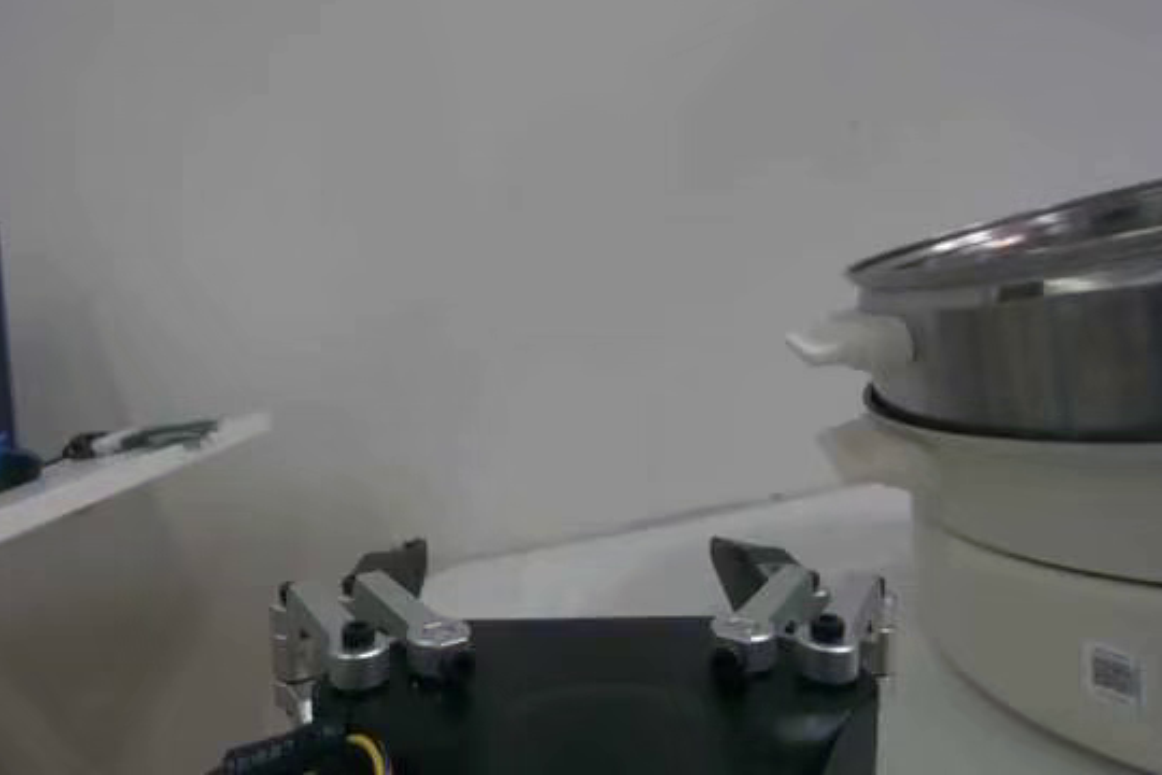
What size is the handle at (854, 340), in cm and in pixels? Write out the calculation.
Physical span ≈ 6.1 cm
Edges: (793, 332), (913, 348)
Span in pixels = √((913 − 793)² + (348 − 332)²) = 121 px
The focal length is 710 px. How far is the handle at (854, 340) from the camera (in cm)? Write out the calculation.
Depth = focal length × physical span ÷ span in pixels = 710 × 6.1 ÷ 121 = 35.8 cm
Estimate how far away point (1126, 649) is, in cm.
26.3
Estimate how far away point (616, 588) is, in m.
0.599
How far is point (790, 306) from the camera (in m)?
0.662
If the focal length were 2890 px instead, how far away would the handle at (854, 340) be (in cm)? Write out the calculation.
Depth = focal length × physical span ÷ span in pixels = 2890 × 6.1 ÷ 121 = 145.7 cm
